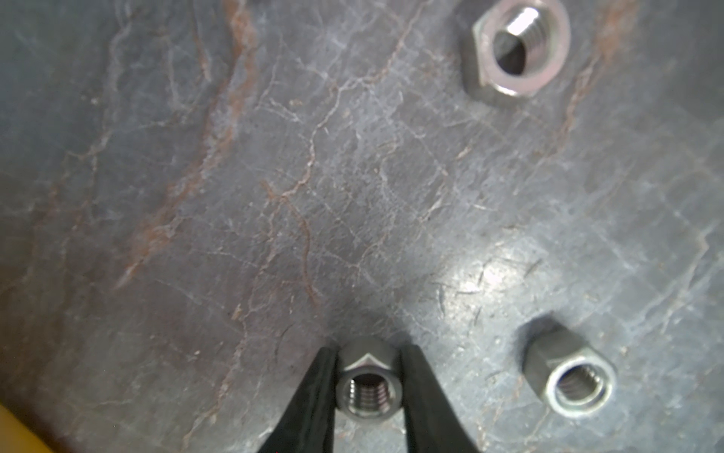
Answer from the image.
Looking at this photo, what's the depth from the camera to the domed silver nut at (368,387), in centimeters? about 9.0 centimeters
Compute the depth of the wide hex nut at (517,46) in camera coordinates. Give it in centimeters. about 7.5 centimeters
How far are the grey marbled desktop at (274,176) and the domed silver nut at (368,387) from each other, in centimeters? about 7.6 centimeters
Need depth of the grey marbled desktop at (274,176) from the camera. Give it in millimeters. about 84 millimeters
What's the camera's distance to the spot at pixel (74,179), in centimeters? about 8.5 centimeters
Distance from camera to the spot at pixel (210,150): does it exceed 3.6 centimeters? yes
